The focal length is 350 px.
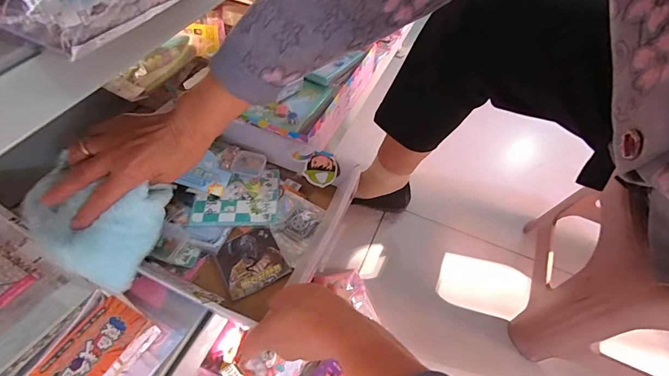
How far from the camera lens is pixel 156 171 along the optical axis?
364mm

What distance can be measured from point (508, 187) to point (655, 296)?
41.4 centimetres

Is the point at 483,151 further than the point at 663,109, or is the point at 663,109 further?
the point at 483,151

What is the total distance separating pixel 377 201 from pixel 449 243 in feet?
0.554

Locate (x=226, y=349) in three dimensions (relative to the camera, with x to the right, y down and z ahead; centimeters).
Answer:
(-16.8, 25.1, 53.7)

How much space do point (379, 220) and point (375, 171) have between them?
11.0cm

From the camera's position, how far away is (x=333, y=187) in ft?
1.739

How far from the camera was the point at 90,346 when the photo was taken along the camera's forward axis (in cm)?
33.6

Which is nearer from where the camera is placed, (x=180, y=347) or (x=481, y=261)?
(x=180, y=347)

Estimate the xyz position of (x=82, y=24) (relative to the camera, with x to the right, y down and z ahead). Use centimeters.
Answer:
(-13.1, -8.5, 18.0)

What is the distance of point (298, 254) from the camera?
469 mm

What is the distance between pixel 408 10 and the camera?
290 millimetres

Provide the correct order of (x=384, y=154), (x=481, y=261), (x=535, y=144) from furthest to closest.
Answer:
1. (x=535, y=144)
2. (x=481, y=261)
3. (x=384, y=154)

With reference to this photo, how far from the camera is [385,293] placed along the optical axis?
0.624 meters

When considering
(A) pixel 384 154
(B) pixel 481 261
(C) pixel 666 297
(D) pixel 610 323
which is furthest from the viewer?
(B) pixel 481 261

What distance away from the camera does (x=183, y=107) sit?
14.16 inches

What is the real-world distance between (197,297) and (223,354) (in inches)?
8.22

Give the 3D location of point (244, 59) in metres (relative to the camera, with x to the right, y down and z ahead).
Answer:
(-0.083, -0.119, 0.319)

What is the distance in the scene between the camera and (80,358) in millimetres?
330

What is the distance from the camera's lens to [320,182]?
50.0 centimetres

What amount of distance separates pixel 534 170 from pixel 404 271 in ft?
1.347

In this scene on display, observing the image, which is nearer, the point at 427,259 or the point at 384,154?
the point at 384,154

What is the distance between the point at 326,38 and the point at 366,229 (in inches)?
17.81
